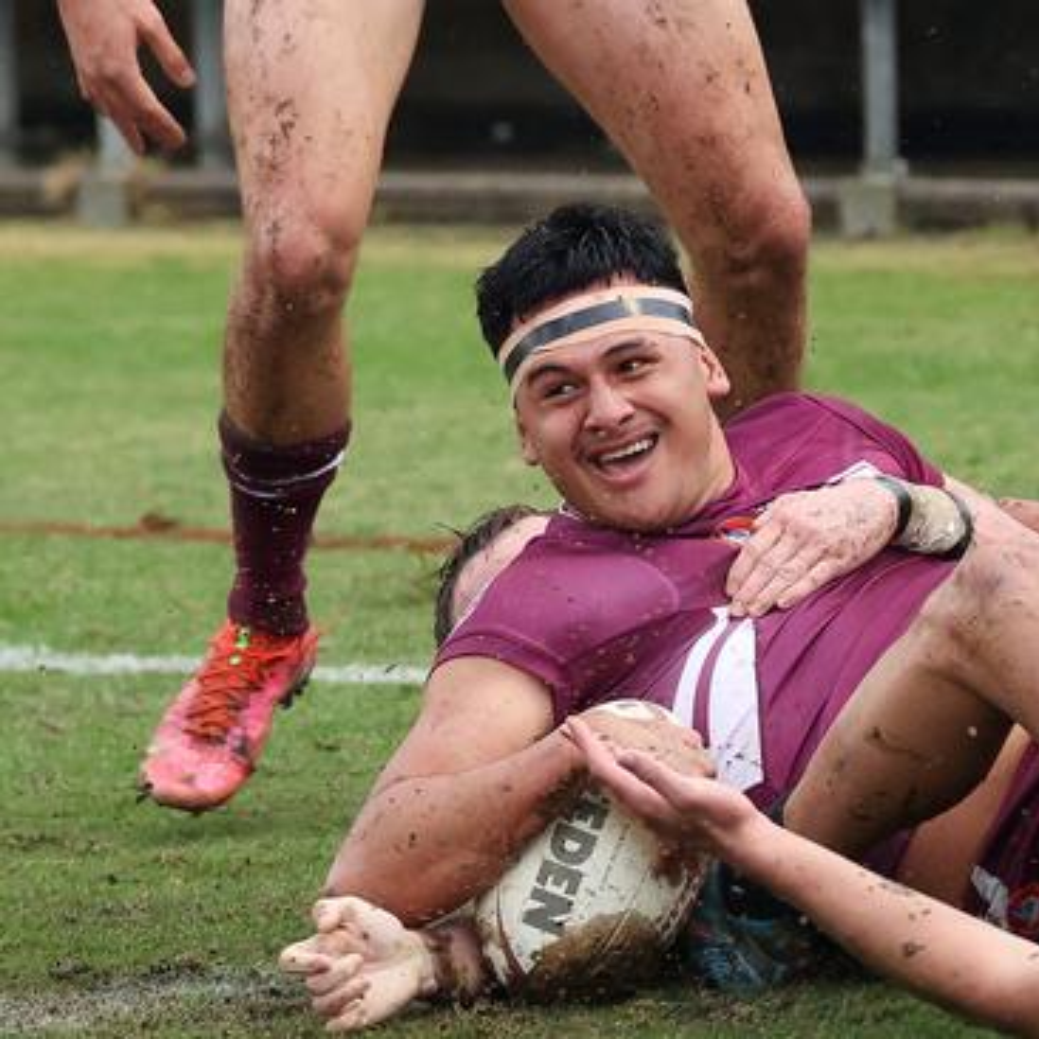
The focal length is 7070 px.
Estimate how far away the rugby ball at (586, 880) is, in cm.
907.8
